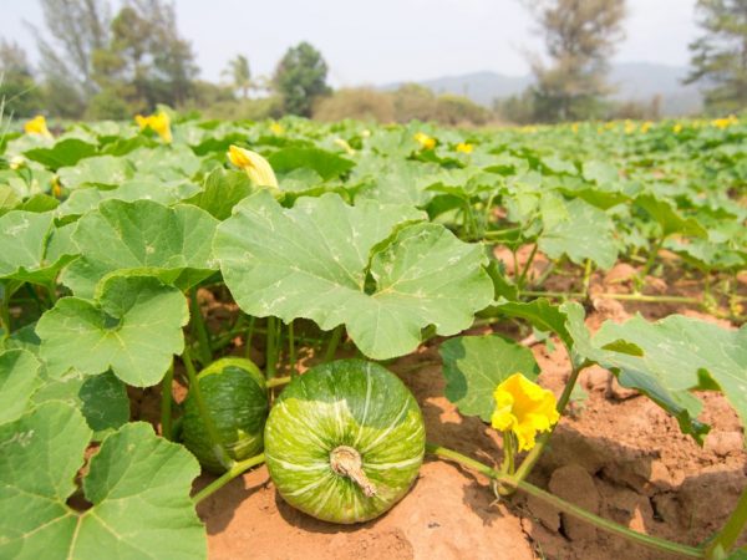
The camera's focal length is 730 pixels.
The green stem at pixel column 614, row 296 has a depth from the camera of 1319 millimeters.
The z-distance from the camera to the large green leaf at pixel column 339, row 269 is 797 millimeters.
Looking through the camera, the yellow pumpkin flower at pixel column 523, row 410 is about 709 millimeters away.
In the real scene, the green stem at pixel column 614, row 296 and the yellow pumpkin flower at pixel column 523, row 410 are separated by 681 millimeters, point to point.
